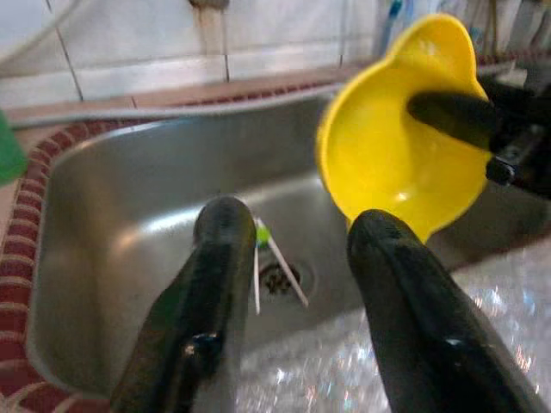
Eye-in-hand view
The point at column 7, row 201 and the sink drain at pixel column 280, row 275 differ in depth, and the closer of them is the point at column 7, row 201.
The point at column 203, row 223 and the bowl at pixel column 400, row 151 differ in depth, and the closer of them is the point at column 203, row 223.
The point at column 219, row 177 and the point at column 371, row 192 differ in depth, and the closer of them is the point at column 371, row 192.
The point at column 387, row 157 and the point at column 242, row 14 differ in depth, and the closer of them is the point at column 387, row 157.
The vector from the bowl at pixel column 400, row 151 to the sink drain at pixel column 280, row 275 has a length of 0.210 meters.
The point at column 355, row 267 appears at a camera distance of 0.098 meters.
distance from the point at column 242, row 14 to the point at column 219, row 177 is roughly 0.215 meters
